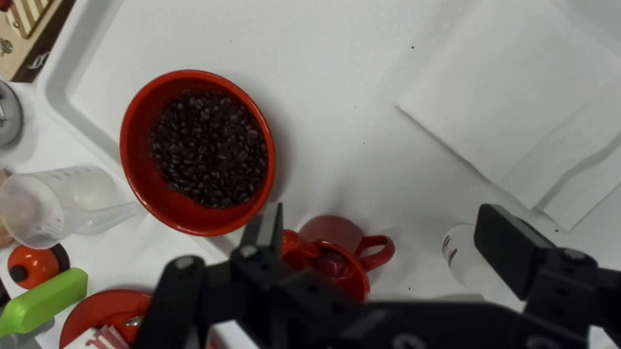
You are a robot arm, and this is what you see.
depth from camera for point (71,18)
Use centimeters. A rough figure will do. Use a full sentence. Point (71,18) appears at a camera distance of 37 cm.
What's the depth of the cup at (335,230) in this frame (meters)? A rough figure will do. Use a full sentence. Seen from the camera, the cup at (335,230) lies at a depth of 0.34 m.
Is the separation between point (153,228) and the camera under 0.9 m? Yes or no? Yes.
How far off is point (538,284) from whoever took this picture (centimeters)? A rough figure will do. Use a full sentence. From where the picture was taken, point (538,284) is about 9 cm away.
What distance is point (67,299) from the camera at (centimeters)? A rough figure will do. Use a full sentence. In this image, the depth of point (67,299) is roughly 44 cm.
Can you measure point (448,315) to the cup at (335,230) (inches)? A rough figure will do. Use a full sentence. Point (448,315) and the cup at (335,230) sit about 10 in from each other.
